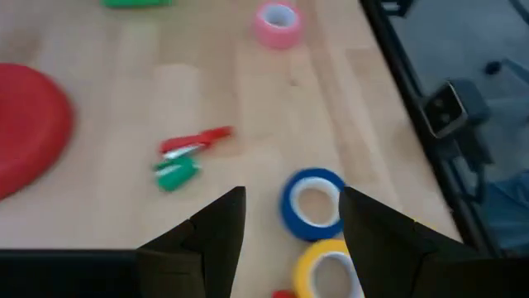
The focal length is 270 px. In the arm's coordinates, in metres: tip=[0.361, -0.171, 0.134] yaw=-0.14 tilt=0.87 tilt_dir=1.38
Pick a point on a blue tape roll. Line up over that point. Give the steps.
Blue tape roll: pixel (316, 178)
Spot straight below the gripper: (268, 254)
Offset right in the picture ≈ 0.044 m
Offset up in the picture ≈ 0.064 m
Picture right, in the arm's axes = (cos(yaw), sin(yaw)) = (cos(-0.14), sin(-0.14)) = (0.990, -0.140)
Picture up, in the arm's axes = (-sin(yaw), cos(yaw)) = (0.140, 0.990)
Move = offset right * picture right + offset up * picture up = 0.044 * (0.990, -0.140) + 0.064 * (0.140, 0.990) = (0.053, 0.057) m
Target = tip + move = (0.361, -0.171) + (0.053, 0.057) = (0.414, -0.114) m
Distance to move = sqrt(0.053^2 + 0.057^2) = 0.078 m
Already lined up (within 0.02 m)? 0.078 >= 0.02, so no
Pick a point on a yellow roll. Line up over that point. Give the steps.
Yellow roll: pixel (331, 247)
Spot straight below the gripper: (268, 254)
Offset right in the picture ≈ 0.050 m
Offset up in the picture ≈ 0.003 m
Picture right, in the arm's axes = (cos(yaw), sin(yaw)) = (cos(-0.14), sin(-0.14)) = (0.990, -0.140)
Picture up, in the arm's axes = (-sin(yaw), cos(yaw)) = (0.140, 0.990)
Move = offset right * picture right + offset up * picture up = 0.050 * (0.990, -0.140) + 0.003 * (0.140, 0.990) = (0.050, -0.004) m
Target = tip + move = (0.361, -0.171) + (0.050, -0.004) = (0.411, -0.175) m
Distance to move = sqrt(0.050^2 + (-0.004)^2) = 0.050 m
Already lined up (within 0.02 m)? 0.050 >= 0.02, so no
